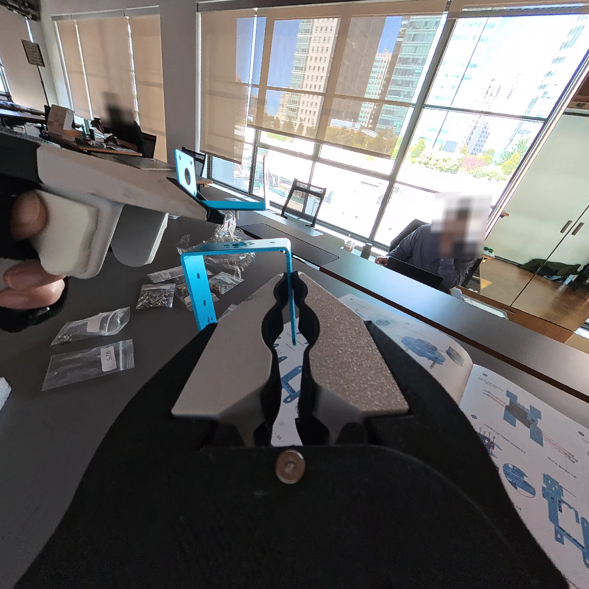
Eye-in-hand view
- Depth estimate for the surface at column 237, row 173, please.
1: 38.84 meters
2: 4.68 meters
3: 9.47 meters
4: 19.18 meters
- 2
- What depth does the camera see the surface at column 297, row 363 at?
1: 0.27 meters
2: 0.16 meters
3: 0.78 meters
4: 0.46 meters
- 1
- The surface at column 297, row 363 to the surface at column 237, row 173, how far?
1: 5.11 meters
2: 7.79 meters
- 1
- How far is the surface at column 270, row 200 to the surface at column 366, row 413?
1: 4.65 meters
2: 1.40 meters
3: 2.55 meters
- 1
